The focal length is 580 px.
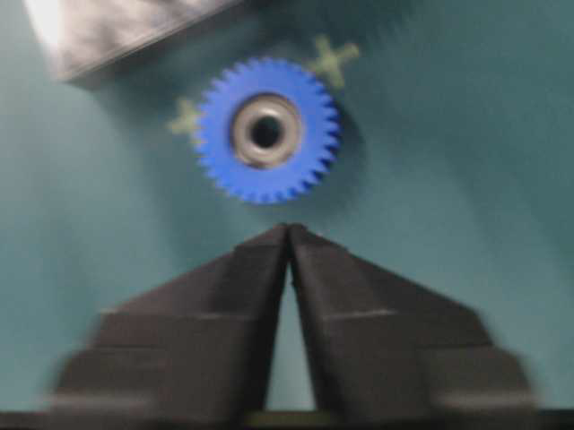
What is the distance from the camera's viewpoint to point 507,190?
249mm

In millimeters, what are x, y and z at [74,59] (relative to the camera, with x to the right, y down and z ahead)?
(-94, -74, 264)

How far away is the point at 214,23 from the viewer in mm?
267

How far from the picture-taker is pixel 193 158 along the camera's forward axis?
27.6cm

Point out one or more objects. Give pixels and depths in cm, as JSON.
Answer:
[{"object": "small gear", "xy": [308, 153], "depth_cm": 24.6}]

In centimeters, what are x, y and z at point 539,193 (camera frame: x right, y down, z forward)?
(10.8, -1.3, 24.6)

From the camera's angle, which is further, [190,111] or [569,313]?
[190,111]

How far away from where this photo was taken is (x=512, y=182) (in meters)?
0.249

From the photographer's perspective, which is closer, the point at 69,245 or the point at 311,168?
the point at 311,168

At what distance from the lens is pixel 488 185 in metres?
0.250

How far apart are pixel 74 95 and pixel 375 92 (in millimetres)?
147

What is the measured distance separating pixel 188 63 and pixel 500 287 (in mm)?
174

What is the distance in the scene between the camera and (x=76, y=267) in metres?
0.288

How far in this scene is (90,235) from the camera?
0.286m

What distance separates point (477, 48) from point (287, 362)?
0.163 m

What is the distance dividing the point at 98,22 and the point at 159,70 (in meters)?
0.034

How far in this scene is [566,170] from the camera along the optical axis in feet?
0.801
